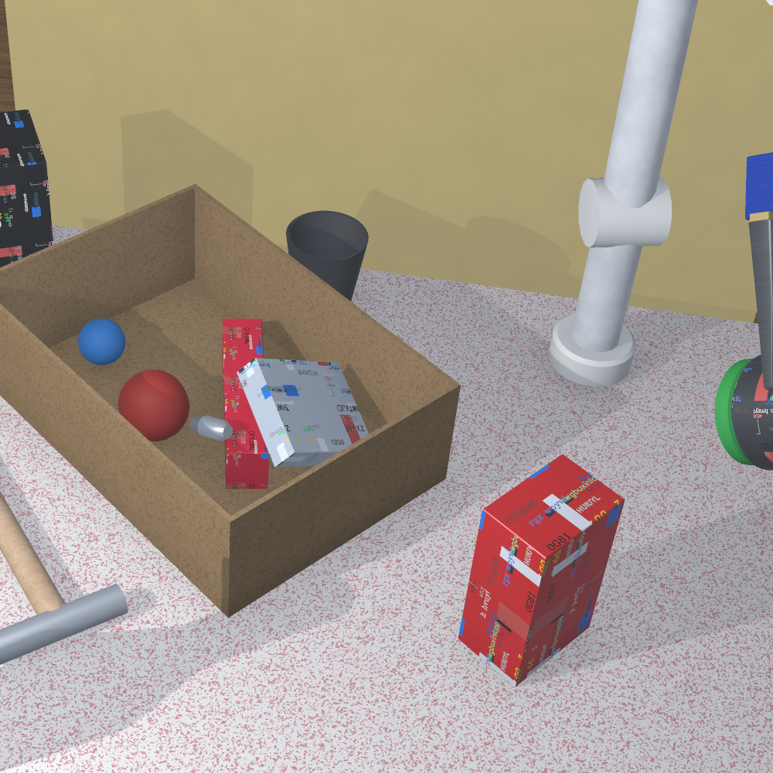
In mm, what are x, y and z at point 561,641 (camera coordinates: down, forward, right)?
(213, 1242, 147)

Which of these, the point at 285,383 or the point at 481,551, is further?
the point at 285,383

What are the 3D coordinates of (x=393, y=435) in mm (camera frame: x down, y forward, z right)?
(42, 1276, 6)

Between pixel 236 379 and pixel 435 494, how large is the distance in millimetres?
216

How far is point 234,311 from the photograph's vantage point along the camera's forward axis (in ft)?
5.054

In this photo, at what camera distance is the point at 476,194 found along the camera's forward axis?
5.882ft

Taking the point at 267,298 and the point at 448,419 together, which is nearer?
the point at 448,419

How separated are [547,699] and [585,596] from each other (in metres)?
0.090

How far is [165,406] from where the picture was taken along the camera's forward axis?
1349 mm

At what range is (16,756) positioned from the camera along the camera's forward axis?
3.725 ft

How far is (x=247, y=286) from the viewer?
4.923 ft

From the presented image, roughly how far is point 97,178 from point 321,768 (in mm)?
940

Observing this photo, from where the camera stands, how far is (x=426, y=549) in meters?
1.325

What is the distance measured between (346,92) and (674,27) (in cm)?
54.5

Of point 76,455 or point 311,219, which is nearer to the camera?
point 76,455

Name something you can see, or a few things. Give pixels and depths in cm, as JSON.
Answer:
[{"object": "cup", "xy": [329, 243], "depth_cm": 156.1}]

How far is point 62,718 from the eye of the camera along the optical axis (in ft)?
3.818

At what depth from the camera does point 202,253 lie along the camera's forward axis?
5.051ft
